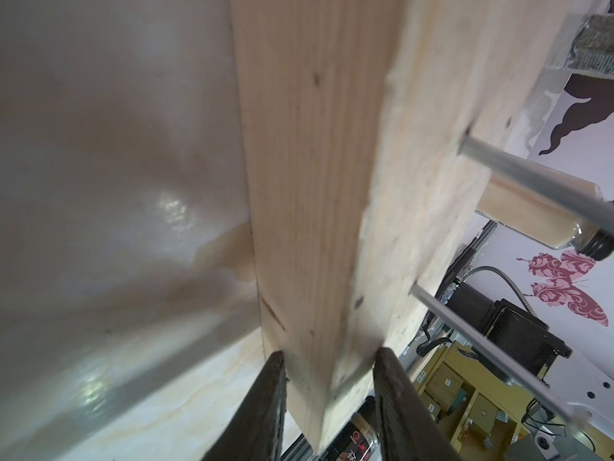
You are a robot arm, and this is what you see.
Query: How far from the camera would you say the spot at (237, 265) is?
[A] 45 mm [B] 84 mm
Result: [B]
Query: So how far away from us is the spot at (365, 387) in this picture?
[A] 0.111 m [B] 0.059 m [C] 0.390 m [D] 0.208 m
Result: [A]
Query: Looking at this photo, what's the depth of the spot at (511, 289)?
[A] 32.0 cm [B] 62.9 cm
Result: [B]
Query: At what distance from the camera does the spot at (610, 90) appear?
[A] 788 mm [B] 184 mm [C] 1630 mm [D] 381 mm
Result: [D]
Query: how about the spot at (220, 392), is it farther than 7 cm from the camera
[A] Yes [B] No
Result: [A]
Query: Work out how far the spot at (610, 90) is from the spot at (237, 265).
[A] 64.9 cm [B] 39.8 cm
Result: [A]
